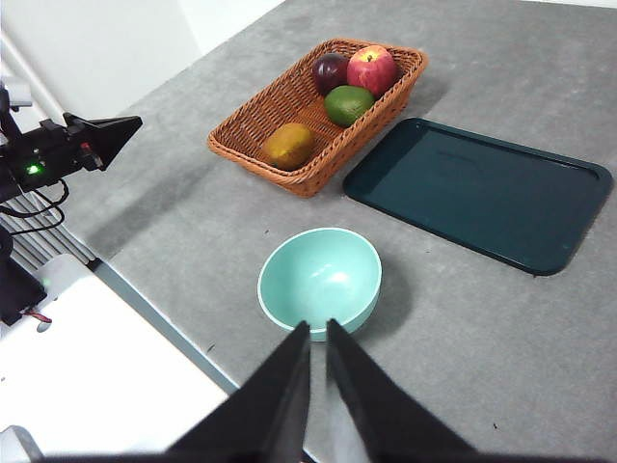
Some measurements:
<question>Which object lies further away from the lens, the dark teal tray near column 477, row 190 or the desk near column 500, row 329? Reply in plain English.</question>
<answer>The dark teal tray is more distant.</answer>
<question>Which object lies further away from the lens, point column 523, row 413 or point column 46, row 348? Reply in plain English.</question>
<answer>Point column 46, row 348 is more distant.</answer>
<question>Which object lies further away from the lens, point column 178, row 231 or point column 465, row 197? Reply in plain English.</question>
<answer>Point column 178, row 231 is more distant.</answer>
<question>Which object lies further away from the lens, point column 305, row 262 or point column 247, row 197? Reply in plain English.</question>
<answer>Point column 247, row 197 is more distant.</answer>
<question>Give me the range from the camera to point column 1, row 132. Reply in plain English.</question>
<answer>About 18.9 in from the camera.</answer>
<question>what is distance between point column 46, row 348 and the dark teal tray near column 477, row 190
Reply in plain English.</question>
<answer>That's roughly 20.7 in.</answer>
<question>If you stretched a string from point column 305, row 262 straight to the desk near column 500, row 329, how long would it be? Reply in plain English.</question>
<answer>They're about 7.6 in apart.</answer>
